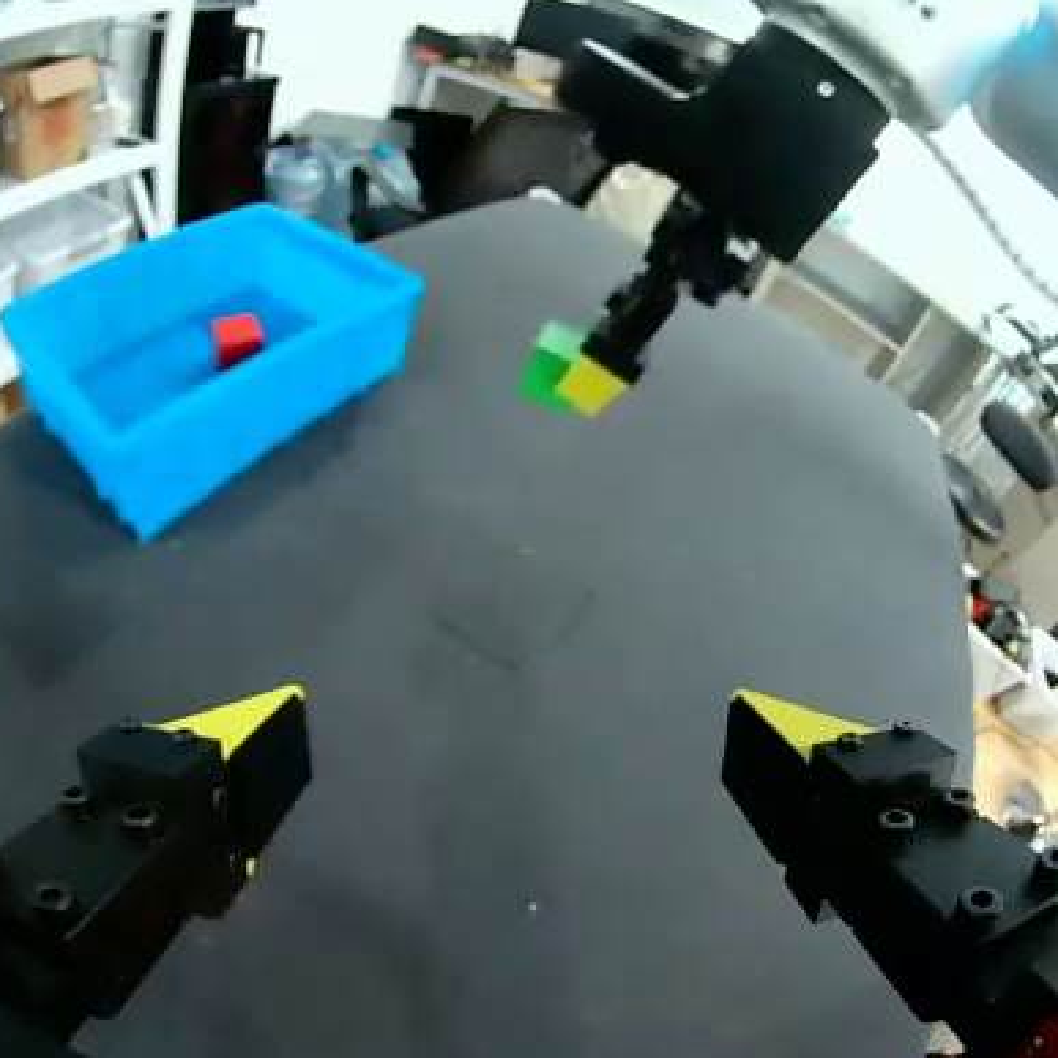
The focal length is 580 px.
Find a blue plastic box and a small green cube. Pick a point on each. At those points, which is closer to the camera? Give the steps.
Blue plastic box: pixel (113, 343), depth ~ 31.4 cm
Small green cube: pixel (556, 348), depth ~ 26.6 cm
Compare the depths: 26.6 < 31.4
Closer: small green cube
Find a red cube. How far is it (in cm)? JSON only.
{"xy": [239, 337], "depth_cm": 32.1}
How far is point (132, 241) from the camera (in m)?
1.26
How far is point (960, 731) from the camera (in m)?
0.31
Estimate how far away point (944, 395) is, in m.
2.19
